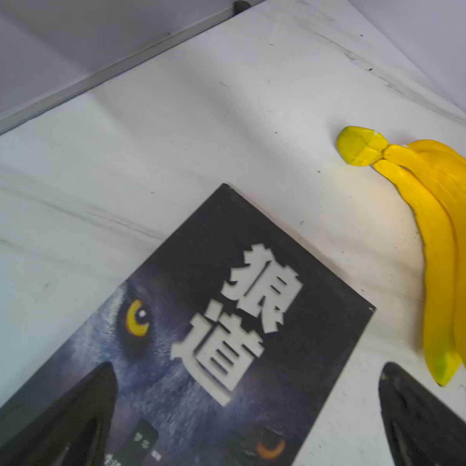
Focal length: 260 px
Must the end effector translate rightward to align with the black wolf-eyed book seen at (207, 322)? No
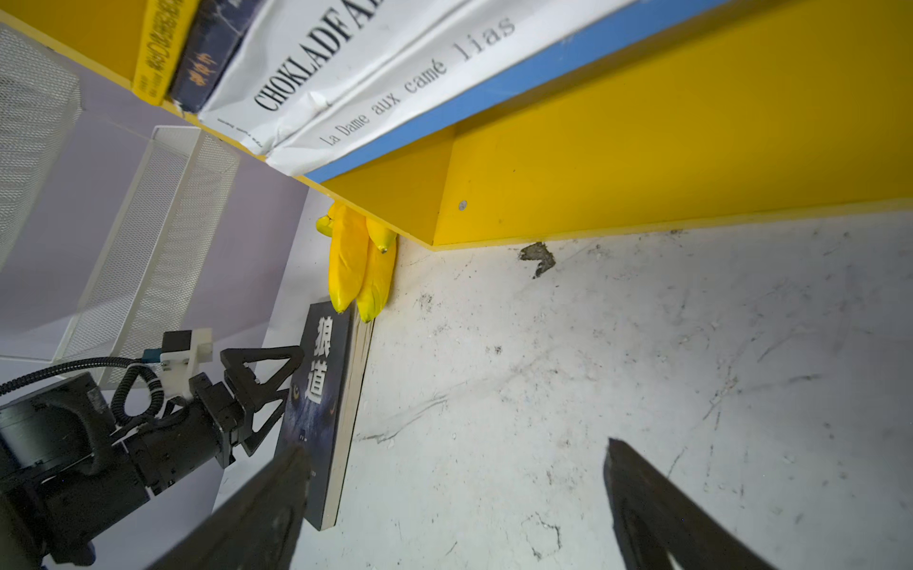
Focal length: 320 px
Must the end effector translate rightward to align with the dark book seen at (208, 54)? No
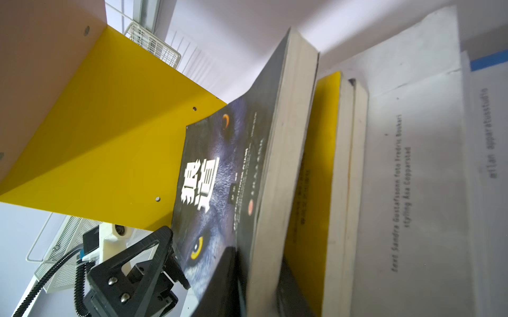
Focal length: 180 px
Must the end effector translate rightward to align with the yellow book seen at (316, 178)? Yes
